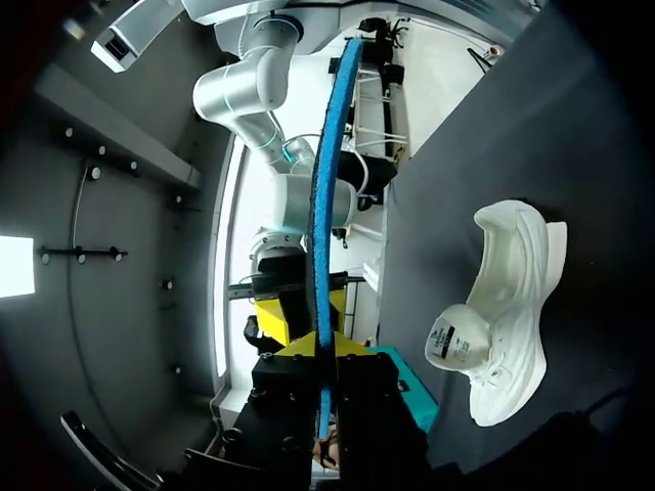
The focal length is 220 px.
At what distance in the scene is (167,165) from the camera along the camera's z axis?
1909 millimetres

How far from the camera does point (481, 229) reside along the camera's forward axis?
305 mm

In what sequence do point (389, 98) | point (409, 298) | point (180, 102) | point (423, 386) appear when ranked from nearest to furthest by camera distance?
point (423, 386) < point (409, 298) < point (180, 102) < point (389, 98)

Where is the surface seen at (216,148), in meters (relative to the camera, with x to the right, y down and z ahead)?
(-1.714, -1.598, 2.806)

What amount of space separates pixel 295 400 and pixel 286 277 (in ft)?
0.549

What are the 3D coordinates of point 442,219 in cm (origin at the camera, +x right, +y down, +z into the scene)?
(27.2, -7.3, 44.8)

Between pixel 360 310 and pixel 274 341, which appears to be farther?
pixel 360 310

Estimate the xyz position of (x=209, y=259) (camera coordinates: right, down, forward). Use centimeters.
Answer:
(-168.8, 12.4, 281.3)

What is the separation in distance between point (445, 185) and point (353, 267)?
275.8cm

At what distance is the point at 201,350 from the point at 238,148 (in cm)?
323.6

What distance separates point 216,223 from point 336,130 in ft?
10.410

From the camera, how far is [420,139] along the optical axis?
2166mm

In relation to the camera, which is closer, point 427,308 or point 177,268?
point 427,308

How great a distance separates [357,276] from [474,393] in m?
2.965

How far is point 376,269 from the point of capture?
106.03 inches

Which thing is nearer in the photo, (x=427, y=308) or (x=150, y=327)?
(x=427, y=308)

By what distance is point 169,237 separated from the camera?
2.617 m

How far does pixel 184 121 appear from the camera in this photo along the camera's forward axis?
2.347 metres

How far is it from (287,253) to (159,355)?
349.1 cm

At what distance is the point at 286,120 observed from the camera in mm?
3237

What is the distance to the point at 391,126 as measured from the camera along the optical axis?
3.252 metres

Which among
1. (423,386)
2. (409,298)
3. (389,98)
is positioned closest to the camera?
(423,386)

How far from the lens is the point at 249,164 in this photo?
3.245 meters
